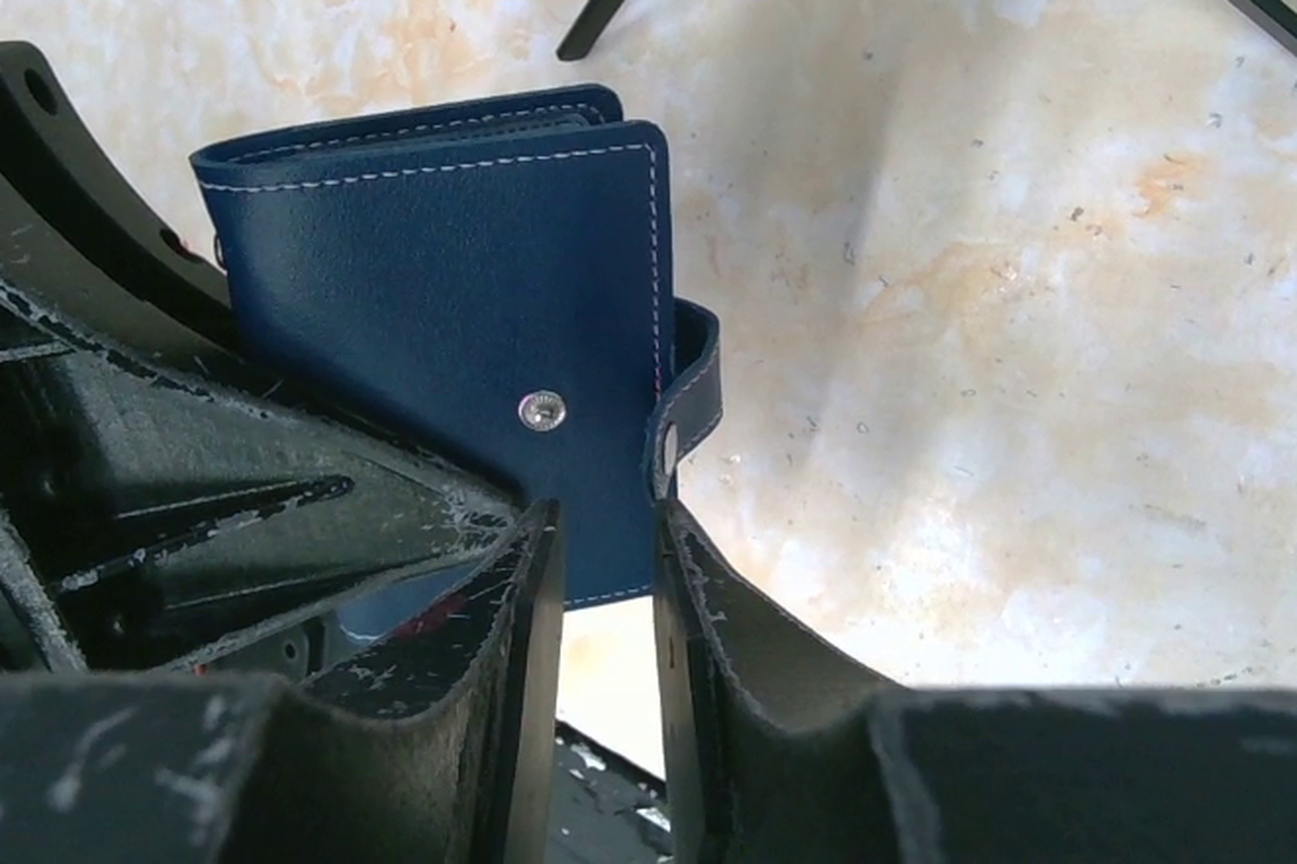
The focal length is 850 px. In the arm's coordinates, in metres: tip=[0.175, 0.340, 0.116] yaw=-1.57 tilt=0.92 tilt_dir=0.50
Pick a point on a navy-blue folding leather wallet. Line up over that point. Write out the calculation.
Navy-blue folding leather wallet: at (443, 236)
Where the gripper would land: (808, 445)
Offset right in the image ≈ -0.019 m
Offset up in the image ≈ 0.047 m
Image right, in the arm's axes = (cos(yaw), sin(yaw)) = (cos(-1.57), sin(-1.57)) = (0.001, -1.000)
Image up, in the arm's axes = (-sin(yaw), cos(yaw)) = (1.000, 0.001)
Move = offset right × image right + offset up × image up = -0.019 × (0.001, -1.000) + 0.047 × (1.000, 0.001) = (0.047, 0.019) m
Goal = tip + move = (0.175, 0.340) + (0.047, 0.019) = (0.222, 0.359) m
Distance to move = √(0.047² + 0.019²) = 0.051 m
Lined up before moving (within 0.02 m)? 0.051 ≥ 0.02, so no
